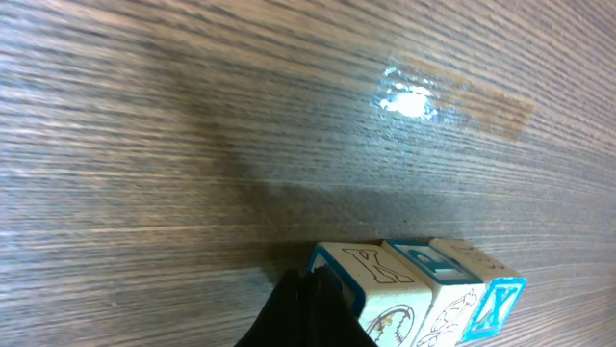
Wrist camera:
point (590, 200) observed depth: 21 centimeters
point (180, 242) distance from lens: 9 centimeters
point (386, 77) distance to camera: 10 centimeters
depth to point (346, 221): 11 centimeters
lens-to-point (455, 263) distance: 12 centimeters
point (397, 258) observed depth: 12 centimeters
